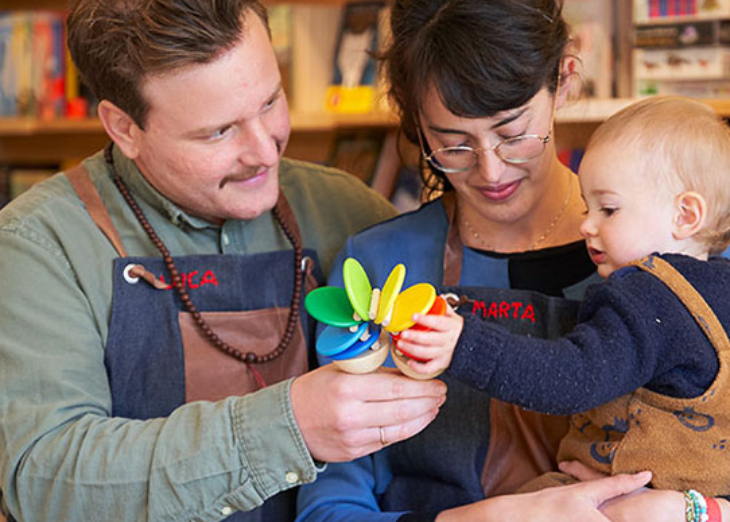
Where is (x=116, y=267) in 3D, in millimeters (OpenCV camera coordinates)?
(-318, 9, 1855)

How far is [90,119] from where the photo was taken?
4.00 metres

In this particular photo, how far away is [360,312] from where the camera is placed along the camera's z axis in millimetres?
1466

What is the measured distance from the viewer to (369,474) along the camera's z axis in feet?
5.87

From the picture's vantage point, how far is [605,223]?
5.50ft

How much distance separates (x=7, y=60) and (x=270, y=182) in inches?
106

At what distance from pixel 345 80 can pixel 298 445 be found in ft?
7.30

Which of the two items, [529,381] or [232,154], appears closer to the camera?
[529,381]

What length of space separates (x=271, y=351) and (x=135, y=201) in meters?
0.27

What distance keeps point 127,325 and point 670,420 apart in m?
0.70

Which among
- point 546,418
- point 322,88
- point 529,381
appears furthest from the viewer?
point 322,88

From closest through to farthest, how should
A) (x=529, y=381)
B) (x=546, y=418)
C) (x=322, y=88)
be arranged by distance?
(x=529, y=381), (x=546, y=418), (x=322, y=88)

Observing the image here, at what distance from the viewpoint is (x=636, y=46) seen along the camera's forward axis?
3.11 meters

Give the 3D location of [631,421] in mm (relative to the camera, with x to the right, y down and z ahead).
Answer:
(295, 178, 1592)

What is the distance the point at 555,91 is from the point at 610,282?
31cm

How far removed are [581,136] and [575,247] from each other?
60.8 inches

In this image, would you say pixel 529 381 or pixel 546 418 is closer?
pixel 529 381

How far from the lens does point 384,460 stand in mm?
1795

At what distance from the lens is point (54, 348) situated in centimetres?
174

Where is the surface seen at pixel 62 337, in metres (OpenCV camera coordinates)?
(-0.37, 0.09, 1.76)

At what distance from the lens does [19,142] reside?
15.4 ft

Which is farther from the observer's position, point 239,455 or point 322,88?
point 322,88

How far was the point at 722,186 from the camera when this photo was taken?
1671 millimetres
